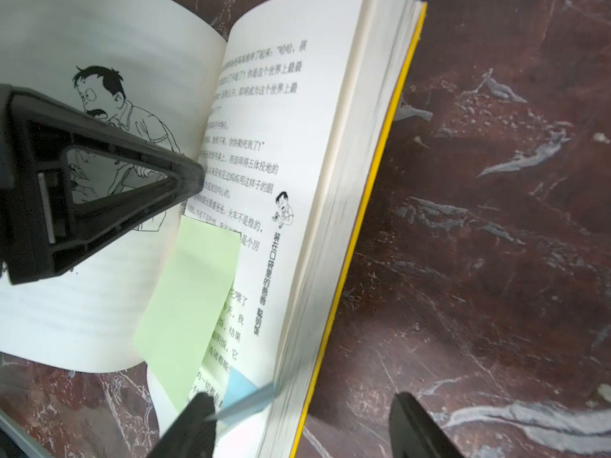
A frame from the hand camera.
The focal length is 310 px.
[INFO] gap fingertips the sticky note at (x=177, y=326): 4 in
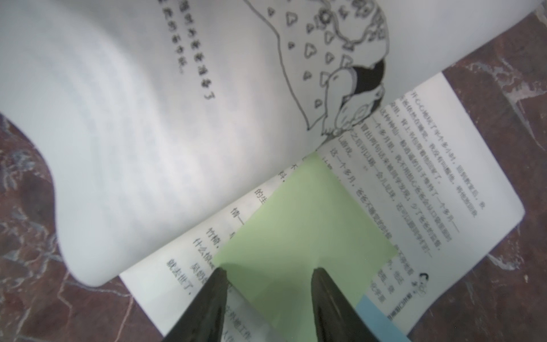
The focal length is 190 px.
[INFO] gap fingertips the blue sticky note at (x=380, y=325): 3 in
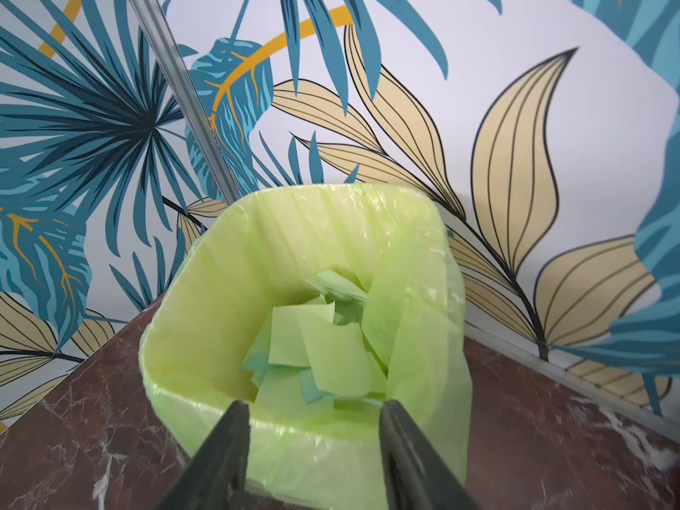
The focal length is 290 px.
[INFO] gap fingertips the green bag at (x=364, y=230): 9 in
